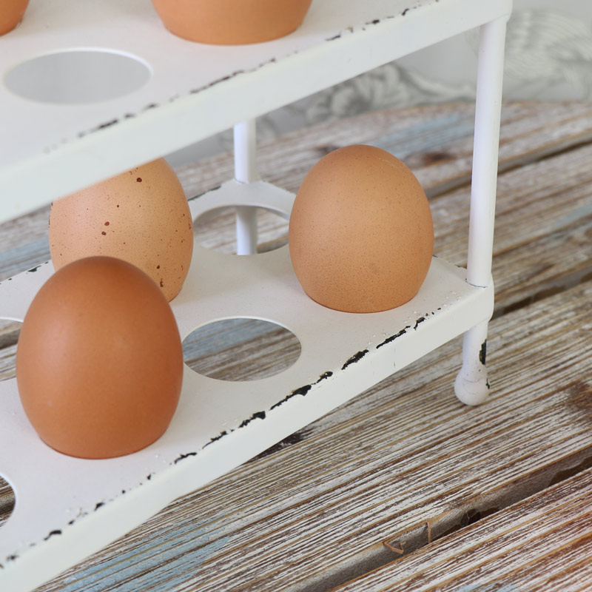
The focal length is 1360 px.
### To grasp the brown egg at [99, 360], what opening width is needed, in cm? A rough figure will do. Spell it out.
four centimetres

### From where this photo was taken, how far away is the white metal support bar at [484, 203], in cm? A rough figure will do. Spell it out.
forty-one centimetres

### Of the circular hole in rack at [78, 77] and the white metal support bar at [484, 203], name the bigger one.
the white metal support bar

### I'd like the distance from the camera to the circular hole in rack at [78, 77]. In cm, please. A rough figure will do. Spell it out.
thirty-nine centimetres

